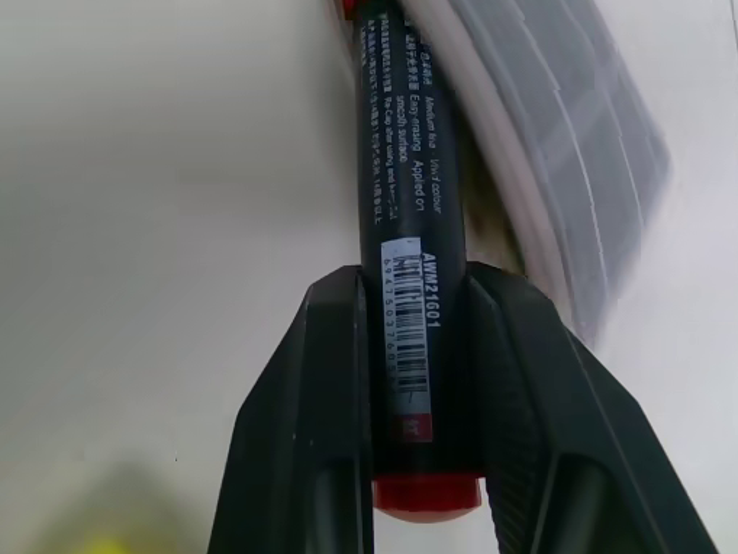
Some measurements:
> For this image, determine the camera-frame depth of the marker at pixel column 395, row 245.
8.9 centimetres
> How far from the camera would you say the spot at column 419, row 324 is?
8.4 centimetres
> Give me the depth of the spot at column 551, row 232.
11.3 centimetres
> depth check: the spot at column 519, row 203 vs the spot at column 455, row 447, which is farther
the spot at column 519, row 203
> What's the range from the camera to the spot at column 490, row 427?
7.4 centimetres
